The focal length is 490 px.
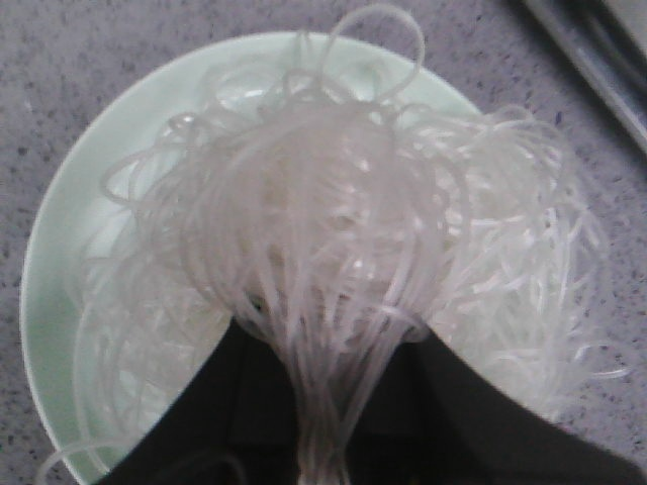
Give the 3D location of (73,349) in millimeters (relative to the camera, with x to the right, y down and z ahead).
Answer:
(-83, 43, 166)

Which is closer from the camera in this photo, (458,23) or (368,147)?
(368,147)

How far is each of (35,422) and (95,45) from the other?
0.140m

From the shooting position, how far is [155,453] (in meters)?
0.066

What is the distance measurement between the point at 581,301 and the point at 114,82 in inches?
8.11

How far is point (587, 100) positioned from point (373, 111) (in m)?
0.114

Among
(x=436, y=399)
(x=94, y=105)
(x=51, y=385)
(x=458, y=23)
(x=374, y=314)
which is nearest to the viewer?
(x=436, y=399)

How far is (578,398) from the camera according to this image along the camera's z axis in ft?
0.660

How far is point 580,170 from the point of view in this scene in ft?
0.699

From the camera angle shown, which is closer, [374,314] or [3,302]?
[374,314]

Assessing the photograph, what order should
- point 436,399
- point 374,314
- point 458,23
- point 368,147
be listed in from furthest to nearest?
point 458,23 → point 368,147 → point 374,314 → point 436,399

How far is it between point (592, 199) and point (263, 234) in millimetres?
167

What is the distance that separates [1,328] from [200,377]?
0.436 ft

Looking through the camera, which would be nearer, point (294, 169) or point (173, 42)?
point (294, 169)

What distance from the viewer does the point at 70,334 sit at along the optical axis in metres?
0.167

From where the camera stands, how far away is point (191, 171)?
0.177 metres

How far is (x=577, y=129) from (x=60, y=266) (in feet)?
0.692

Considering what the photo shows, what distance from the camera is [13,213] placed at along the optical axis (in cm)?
18.2

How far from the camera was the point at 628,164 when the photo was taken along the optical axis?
0.216 m

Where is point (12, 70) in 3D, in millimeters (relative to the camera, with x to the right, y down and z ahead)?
(-117, -56, 188)

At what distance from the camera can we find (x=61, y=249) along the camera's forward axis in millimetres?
169

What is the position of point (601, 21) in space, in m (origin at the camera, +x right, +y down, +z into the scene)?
(0.105, -0.075, 0.190)

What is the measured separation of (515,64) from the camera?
0.216m
